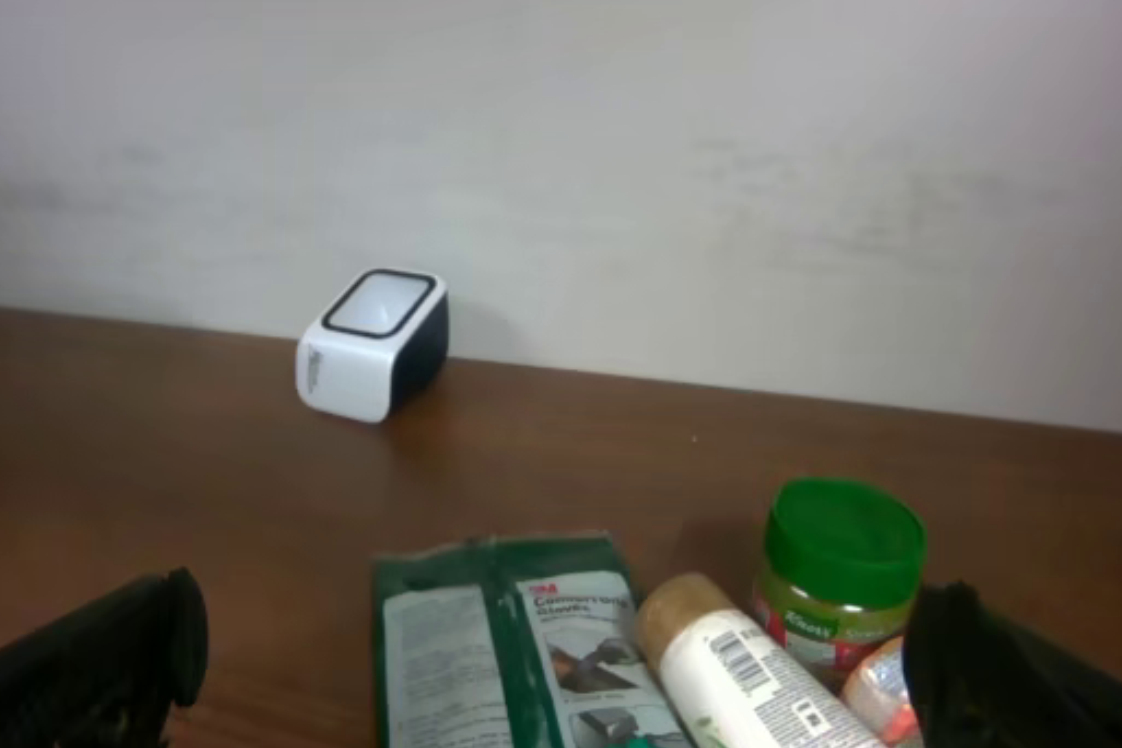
**Question:** Estimate the white barcode scanner's real width, not how big it looks in the image. Use metres. Return JSON.
**Answer:** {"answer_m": 0.127}

**Question:** Can you tell me which is farther away, the white tube or the green flat package? Return JSON.
**Answer:** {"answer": "green flat package"}

**Question:** Find the real distance, not the image one, between the green-lidded jar near (843,576) and the green flat package near (504,646). Use metres. Return JSON.
**Answer:** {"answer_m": 0.155}

